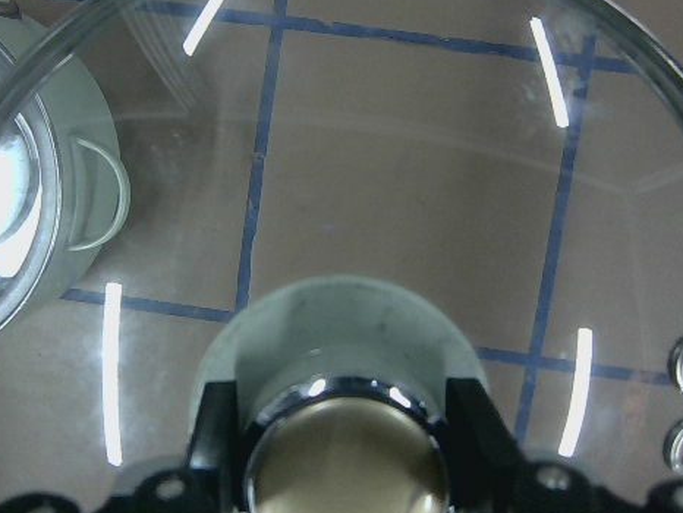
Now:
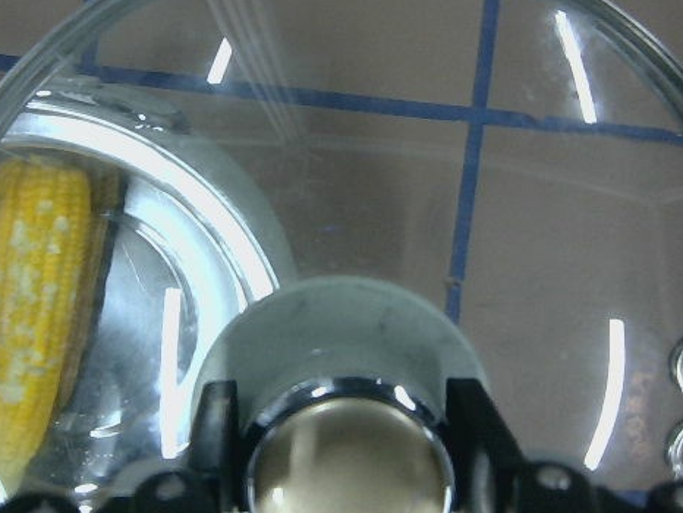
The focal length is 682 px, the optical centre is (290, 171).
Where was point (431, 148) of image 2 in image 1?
[240, 48]
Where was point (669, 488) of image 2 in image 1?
on the gripper
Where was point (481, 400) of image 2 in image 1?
on the gripper
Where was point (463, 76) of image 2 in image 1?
out of view
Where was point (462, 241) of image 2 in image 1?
[265, 124]
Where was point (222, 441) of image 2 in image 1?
on the gripper
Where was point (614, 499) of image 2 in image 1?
on the gripper
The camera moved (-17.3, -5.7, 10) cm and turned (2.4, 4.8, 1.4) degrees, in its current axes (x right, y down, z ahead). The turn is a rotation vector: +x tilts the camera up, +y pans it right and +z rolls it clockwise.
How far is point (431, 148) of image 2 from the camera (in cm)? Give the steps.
In image 1: (240, 48)
Lens distortion: small
With the camera's turn undone = (240, 48) rotated by (-2.4, -4.8, -1.4) degrees = (180, 78)
Shift in x = 180 − 431 = -251 px
Pixels from centre = 180 − 290 = -110 px
Depth = (focal length × move right − pixels from centre × move ahead) ÷ shift = (682 × (-17.3) − (-110) × 10) ÷ (-251) = (-11798.6 − (-1100)) ÷ (-251) = -10698.6 ÷ (-251) = 42.6 cm
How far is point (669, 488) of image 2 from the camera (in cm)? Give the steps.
In image 1: it moves with the camera, so can't triangulate
Estimated depth ≈ 10.5 cm
